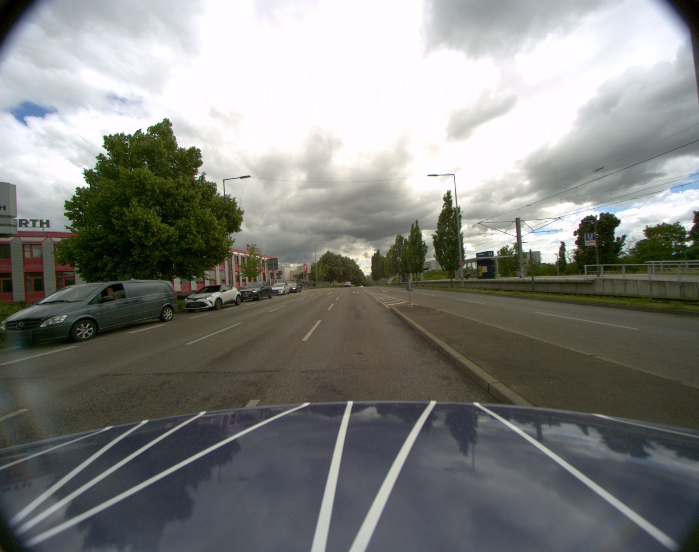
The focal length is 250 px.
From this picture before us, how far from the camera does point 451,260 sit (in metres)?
25.5

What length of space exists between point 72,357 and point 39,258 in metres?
31.5

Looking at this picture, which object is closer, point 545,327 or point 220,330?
point 545,327

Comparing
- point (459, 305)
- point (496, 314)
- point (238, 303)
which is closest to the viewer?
point (496, 314)

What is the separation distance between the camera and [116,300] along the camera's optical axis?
868 centimetres

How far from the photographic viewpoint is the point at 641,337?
5987 millimetres

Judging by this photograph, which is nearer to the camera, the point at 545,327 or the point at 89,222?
the point at 545,327

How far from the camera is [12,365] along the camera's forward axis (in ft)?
18.5

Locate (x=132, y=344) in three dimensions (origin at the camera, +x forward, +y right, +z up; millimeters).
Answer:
(7087, -6307, -1897)

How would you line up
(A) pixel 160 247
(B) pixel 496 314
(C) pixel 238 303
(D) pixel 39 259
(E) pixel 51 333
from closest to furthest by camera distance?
(E) pixel 51 333 < (B) pixel 496 314 < (A) pixel 160 247 < (C) pixel 238 303 < (D) pixel 39 259

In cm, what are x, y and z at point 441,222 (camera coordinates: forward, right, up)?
(2734, 1009, 625)

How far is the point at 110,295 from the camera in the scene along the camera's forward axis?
8.68 metres

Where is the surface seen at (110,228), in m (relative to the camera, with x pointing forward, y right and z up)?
(14.22, -13.94, 2.88)

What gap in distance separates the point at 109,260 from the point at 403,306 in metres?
15.6

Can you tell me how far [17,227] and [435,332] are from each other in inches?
1013

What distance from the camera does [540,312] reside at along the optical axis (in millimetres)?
10009

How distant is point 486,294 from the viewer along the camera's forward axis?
17640 millimetres

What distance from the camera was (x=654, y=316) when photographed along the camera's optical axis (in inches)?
327

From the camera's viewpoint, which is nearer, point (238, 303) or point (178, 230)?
point (178, 230)

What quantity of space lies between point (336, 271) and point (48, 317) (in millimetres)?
68256

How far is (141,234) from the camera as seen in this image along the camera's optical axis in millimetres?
11993

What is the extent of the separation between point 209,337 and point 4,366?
4.09m

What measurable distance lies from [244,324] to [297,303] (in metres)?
8.17
